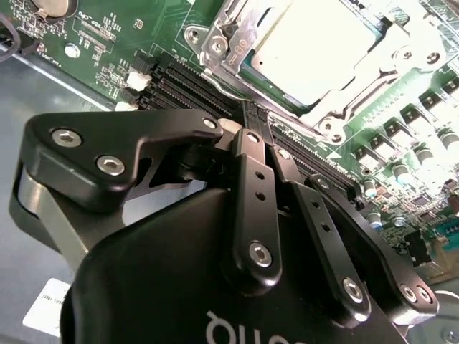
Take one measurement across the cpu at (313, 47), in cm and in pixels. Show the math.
Real size ≈ 4.3 cm
Endpoints: (279, 21), (351, 76)
Size in the image = √((351 − 279)² + (76 − 21)²) = 91 px
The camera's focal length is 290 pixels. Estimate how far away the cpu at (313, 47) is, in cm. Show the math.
Distance = focal length × real size ÷ size in the image = 290 × 4.3 ÷ 91 = 13.7 cm
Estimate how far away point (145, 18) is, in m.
0.138
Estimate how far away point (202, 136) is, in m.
0.111
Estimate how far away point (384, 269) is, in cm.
9.5
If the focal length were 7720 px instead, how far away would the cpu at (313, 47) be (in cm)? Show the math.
Distance = focal length × real size ÷ size in the image = 7720 × 4.3 ÷ 91 = 364.8 cm
